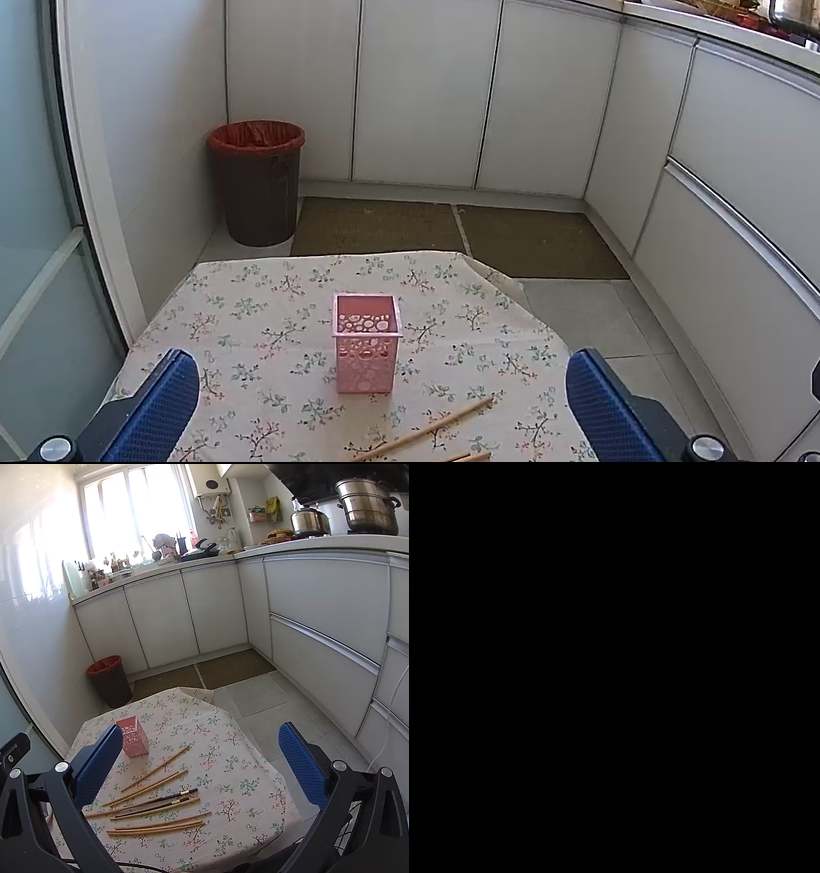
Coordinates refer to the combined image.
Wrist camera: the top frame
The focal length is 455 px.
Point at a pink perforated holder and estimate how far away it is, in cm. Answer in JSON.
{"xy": [365, 353], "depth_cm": 49.8}
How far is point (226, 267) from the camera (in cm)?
72.0
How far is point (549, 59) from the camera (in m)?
1.244
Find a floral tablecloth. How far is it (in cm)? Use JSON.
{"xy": [253, 329], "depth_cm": 60.9}
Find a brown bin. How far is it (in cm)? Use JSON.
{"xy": [258, 183], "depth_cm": 114.0}
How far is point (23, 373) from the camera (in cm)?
32.1
